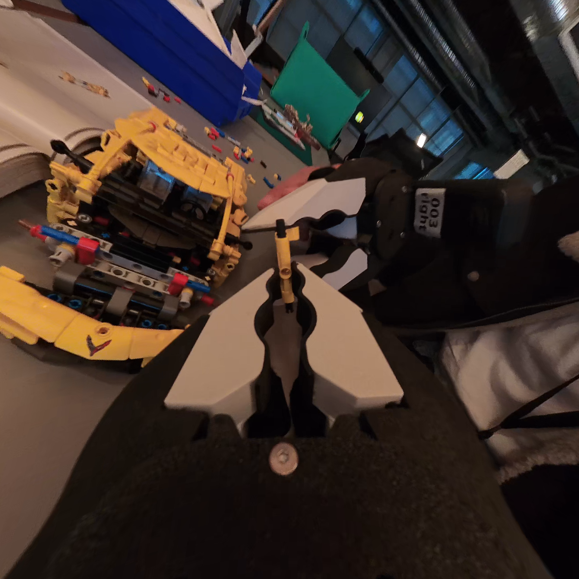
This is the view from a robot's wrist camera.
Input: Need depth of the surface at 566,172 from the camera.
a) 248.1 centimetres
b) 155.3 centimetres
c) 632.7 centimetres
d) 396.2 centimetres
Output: d
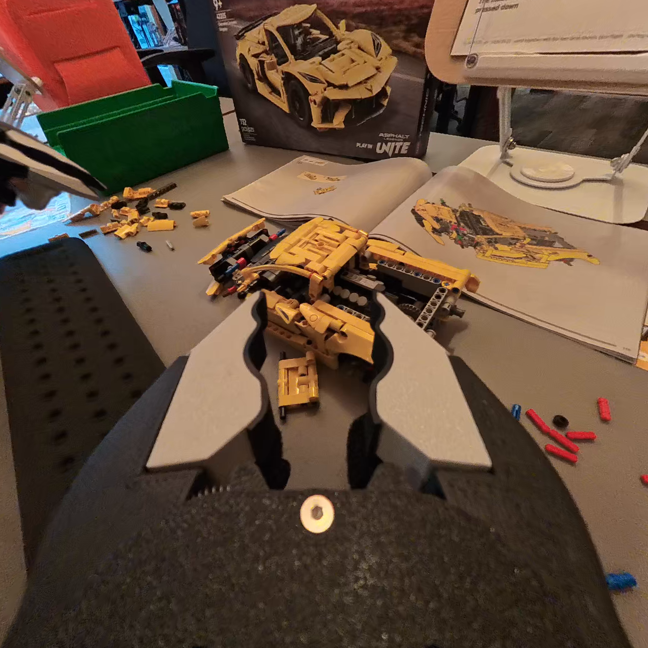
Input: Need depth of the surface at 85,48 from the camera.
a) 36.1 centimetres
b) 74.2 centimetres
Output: b
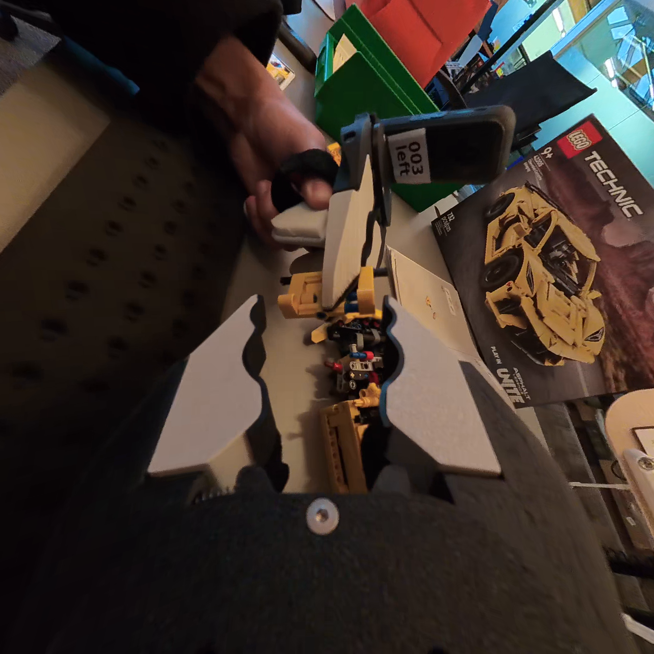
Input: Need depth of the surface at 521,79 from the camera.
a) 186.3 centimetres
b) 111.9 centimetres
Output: b
